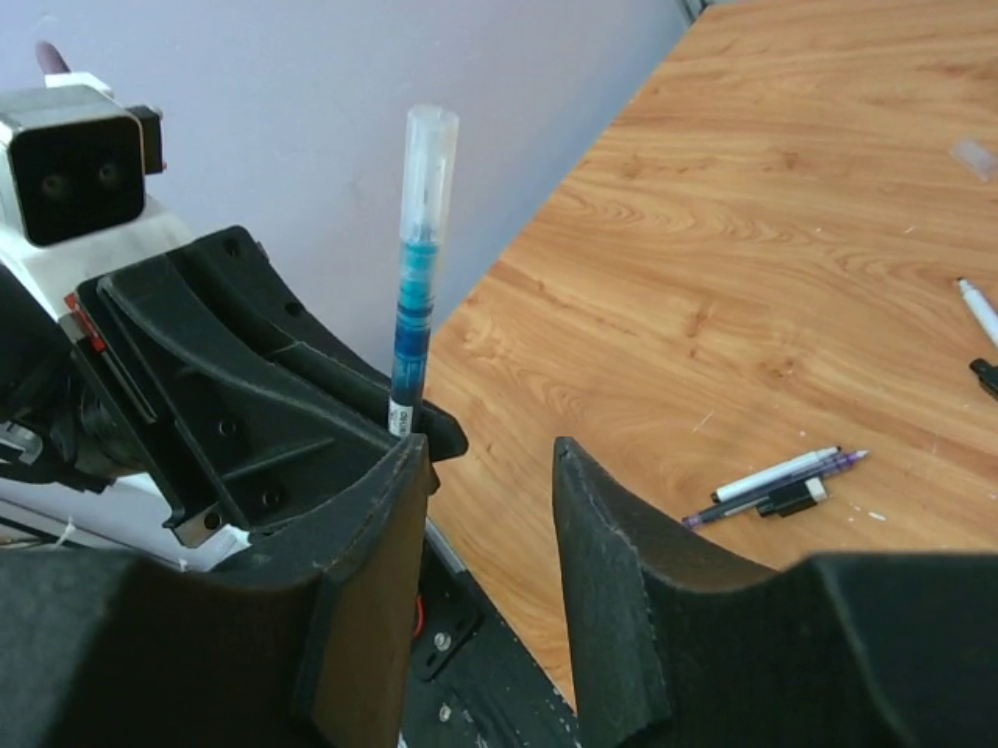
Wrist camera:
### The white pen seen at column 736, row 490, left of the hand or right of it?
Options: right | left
right

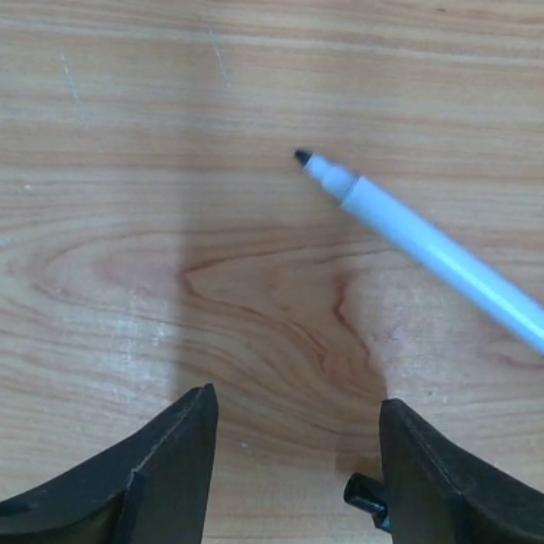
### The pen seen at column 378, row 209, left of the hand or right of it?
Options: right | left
right

